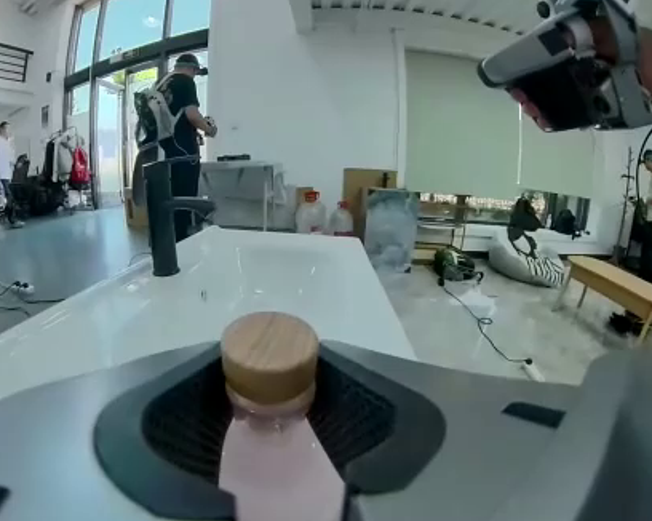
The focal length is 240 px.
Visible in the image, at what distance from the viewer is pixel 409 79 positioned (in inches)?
90.94

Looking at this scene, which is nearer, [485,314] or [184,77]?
[184,77]

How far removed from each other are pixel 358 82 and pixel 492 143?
1.84 meters

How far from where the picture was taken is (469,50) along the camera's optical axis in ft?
6.96

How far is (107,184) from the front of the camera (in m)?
2.92

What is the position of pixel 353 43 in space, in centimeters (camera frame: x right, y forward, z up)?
(43.4, 207.7, 236.1)

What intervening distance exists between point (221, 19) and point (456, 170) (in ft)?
11.12

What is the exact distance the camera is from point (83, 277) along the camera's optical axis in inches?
41.36

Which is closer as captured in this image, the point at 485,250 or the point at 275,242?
the point at 275,242

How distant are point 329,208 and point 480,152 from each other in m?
2.01

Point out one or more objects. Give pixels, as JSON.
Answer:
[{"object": "round wooden cap", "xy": [269, 361]}, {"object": "pale pink bottle", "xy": [277, 485]}]

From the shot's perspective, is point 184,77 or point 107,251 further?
point 107,251

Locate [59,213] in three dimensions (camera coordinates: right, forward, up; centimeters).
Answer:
(-411.9, 231.6, 58.7)

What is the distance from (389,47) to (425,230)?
213.4 cm

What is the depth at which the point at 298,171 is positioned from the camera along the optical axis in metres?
2.56

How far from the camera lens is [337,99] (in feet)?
7.55

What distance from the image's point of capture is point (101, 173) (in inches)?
111.40

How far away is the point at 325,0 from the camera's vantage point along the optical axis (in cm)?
170.4
